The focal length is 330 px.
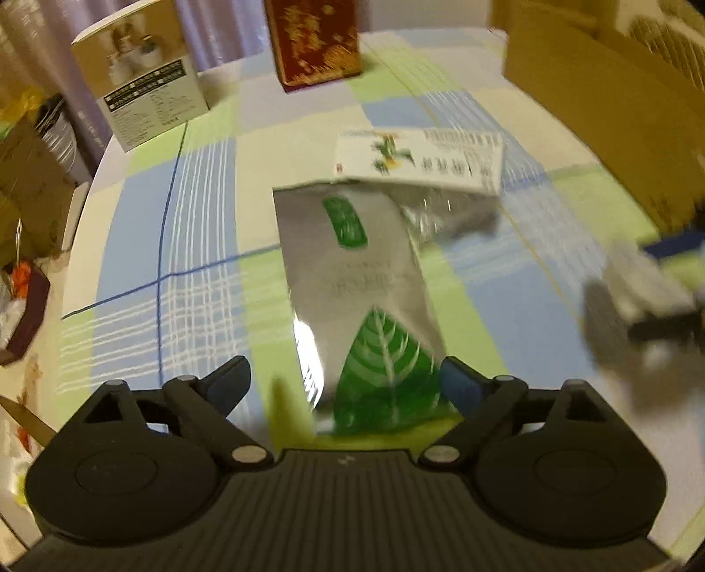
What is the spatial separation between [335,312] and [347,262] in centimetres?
3.4

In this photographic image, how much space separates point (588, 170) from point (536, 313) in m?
0.20

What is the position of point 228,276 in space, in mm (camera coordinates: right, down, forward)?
(-88, -3, 235)

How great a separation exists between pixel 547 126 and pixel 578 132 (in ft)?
0.14

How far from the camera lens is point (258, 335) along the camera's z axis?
0.685 feet

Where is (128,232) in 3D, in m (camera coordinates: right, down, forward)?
(-0.216, -0.048, 0.271)

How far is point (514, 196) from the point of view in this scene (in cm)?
25.6

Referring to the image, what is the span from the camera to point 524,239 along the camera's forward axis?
23.3 centimetres

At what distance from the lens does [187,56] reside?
0.30 metres

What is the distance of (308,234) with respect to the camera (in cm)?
19.6

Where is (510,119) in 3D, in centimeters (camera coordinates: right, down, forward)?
(19.3, -18.9, 31.7)

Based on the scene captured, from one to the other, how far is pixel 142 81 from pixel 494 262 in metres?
0.43

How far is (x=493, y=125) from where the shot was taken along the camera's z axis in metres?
0.31

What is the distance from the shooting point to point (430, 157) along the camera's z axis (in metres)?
0.21

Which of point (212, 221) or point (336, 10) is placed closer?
point (212, 221)

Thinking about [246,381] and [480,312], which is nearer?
[246,381]

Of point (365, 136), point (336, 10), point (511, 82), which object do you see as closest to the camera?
point (365, 136)

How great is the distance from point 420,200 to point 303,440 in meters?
0.17

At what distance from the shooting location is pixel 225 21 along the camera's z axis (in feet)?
3.18

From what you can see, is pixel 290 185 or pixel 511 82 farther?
pixel 511 82

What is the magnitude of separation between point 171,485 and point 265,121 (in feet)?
1.23

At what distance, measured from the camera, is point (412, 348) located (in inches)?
6.28

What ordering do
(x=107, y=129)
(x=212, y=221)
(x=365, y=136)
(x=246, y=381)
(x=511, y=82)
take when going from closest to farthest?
(x=246, y=381) → (x=365, y=136) → (x=212, y=221) → (x=511, y=82) → (x=107, y=129)
